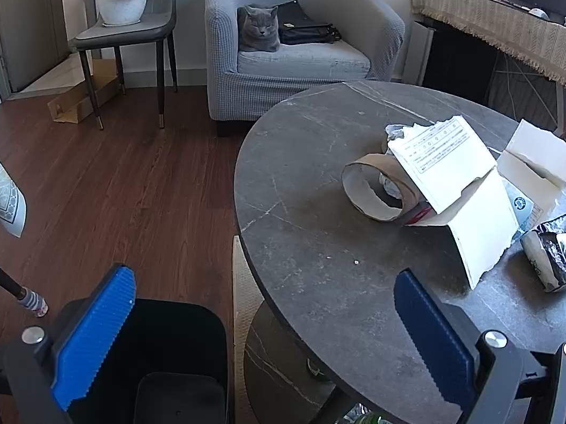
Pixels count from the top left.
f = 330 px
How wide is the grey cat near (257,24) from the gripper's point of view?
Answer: approx. 13.0 cm
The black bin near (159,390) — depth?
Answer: approx. 53.3 cm
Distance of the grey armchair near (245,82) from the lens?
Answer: approx. 108.8 cm
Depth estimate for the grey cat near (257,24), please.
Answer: approx. 97.3 cm
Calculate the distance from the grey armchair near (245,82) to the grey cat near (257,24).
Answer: approx. 20.7 cm
